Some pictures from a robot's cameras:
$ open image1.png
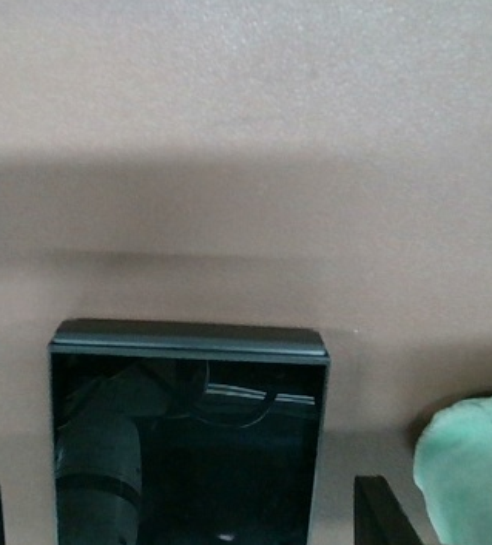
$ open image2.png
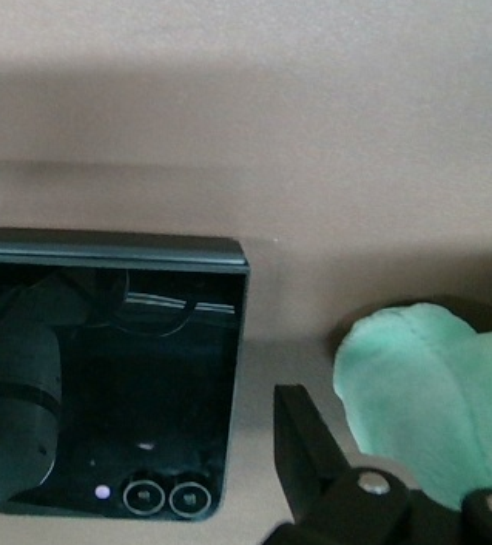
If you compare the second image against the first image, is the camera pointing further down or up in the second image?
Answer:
Down.
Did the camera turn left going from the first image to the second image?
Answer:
No.
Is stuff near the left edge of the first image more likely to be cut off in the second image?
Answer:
Yes.
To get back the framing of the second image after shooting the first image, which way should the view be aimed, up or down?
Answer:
Down.
